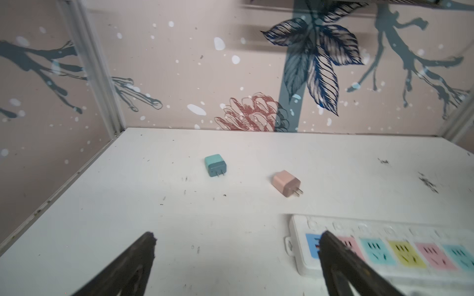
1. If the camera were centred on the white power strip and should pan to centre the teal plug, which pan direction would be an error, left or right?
right
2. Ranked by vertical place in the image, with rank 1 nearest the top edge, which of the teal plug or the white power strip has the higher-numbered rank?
the white power strip
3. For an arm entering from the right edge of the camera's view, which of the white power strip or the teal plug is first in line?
the white power strip
